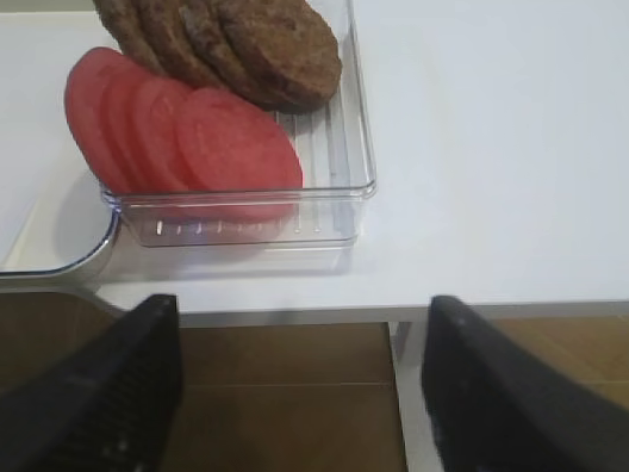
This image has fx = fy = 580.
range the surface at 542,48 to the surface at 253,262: 27 centimetres
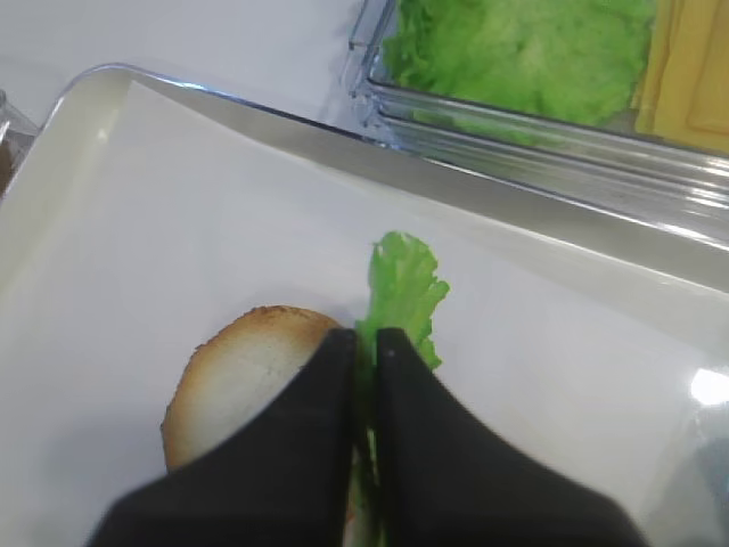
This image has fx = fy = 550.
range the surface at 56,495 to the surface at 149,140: 18 centimetres
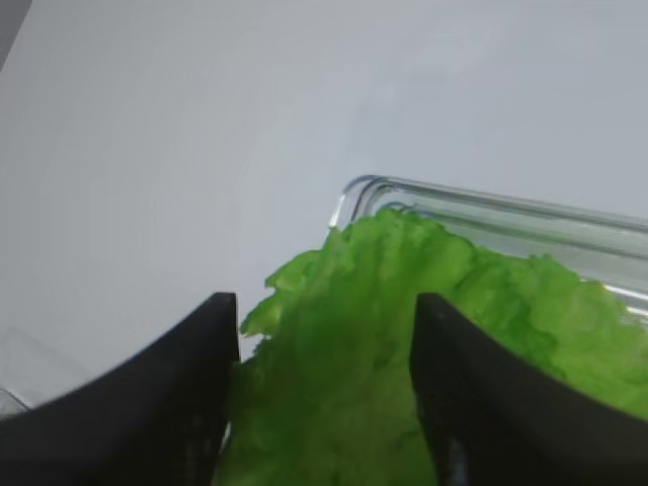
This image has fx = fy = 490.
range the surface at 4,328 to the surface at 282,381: 38 centimetres
